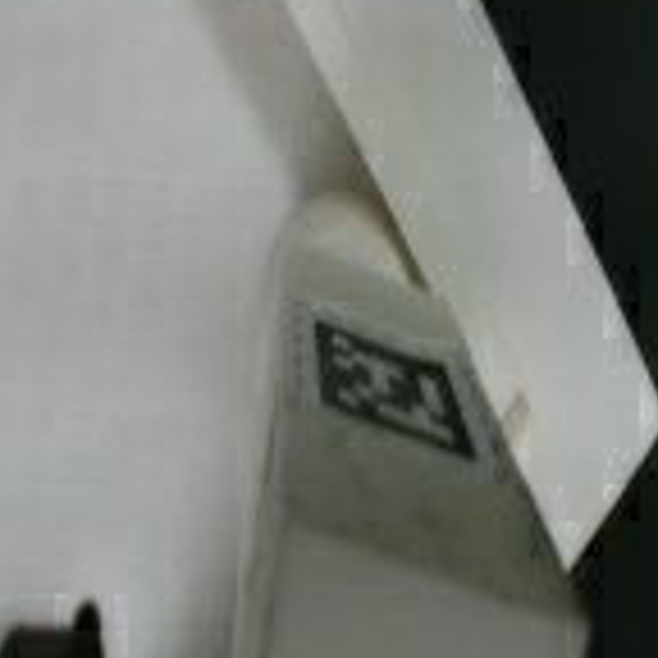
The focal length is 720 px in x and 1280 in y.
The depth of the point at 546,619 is 7 centimeters.
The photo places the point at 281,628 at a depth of 7 centimeters.
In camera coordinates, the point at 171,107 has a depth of 16 centimeters.
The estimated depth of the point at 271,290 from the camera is 15 centimeters.
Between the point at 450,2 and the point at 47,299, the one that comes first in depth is the point at 450,2.
